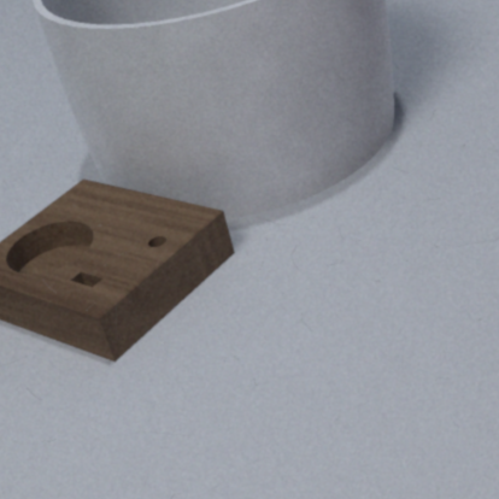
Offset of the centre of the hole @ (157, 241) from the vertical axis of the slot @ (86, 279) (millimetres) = 28 mm
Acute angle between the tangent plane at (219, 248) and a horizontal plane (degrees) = 90 deg
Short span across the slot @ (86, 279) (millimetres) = 5 mm
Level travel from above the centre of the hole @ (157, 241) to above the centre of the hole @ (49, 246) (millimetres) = 42 mm
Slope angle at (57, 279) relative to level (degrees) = 0 deg
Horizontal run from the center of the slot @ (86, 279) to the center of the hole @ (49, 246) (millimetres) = 31 mm
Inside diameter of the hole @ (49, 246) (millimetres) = 33 mm
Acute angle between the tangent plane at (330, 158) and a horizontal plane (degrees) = 84 deg
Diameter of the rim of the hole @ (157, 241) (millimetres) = 7 mm
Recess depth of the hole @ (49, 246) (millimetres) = 11 mm
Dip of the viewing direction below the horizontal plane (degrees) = 33 deg
